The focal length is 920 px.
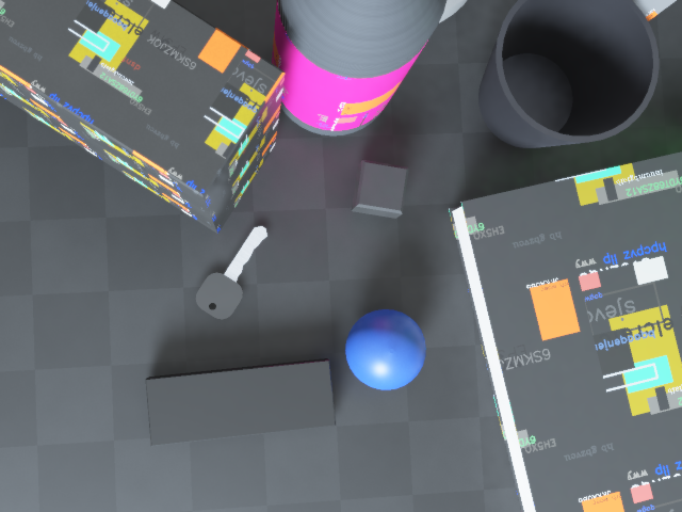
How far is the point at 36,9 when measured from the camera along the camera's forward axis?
0.349 m

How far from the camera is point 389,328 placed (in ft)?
1.558

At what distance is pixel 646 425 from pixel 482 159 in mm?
170

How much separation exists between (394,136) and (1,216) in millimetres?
220

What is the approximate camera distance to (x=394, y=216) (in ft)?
1.664

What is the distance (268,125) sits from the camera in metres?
0.414

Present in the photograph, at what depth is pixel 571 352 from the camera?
491mm

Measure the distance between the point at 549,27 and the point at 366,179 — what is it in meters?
0.129

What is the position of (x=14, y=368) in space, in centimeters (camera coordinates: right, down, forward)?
(-17.5, 6.0, 49.4)

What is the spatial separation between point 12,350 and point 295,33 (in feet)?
0.796

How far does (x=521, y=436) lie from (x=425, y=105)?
0.191 m

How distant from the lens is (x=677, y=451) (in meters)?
0.493

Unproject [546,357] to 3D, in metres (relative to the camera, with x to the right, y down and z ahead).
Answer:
(0.109, 0.054, 0.489)

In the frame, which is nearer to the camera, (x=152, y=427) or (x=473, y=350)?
(x=152, y=427)

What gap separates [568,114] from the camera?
1.734ft

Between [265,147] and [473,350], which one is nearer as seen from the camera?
[265,147]

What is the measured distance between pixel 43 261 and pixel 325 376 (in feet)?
0.540

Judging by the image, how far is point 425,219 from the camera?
1.708ft

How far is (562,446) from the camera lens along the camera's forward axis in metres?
0.487

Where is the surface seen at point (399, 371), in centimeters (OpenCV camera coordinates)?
(3.0, 5.9, 47.4)
